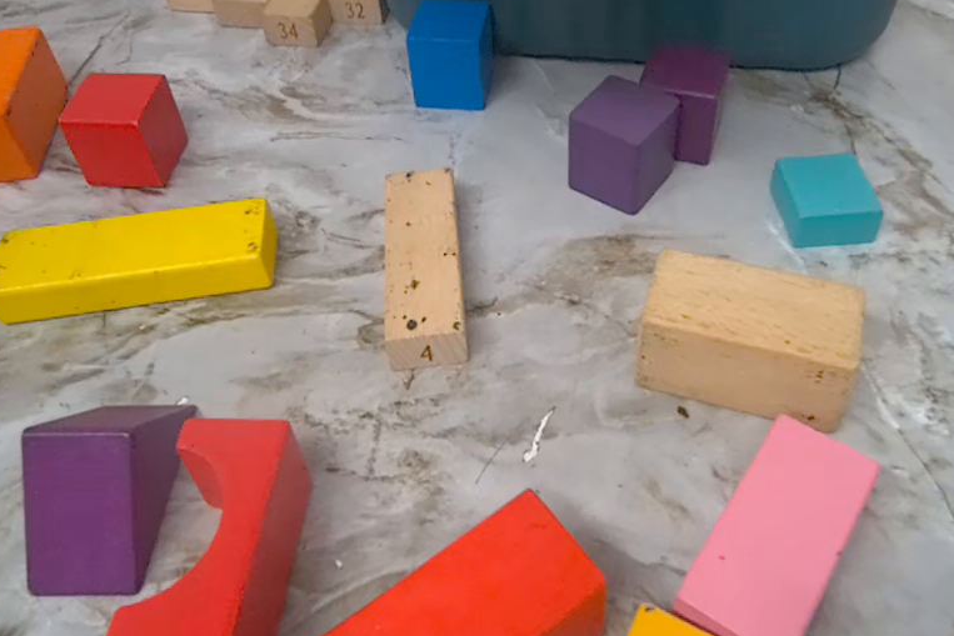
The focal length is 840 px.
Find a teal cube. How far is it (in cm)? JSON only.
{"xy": [823, 191], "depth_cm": 28.8}
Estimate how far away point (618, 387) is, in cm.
25.6
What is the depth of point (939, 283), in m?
0.28
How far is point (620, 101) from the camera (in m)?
0.30
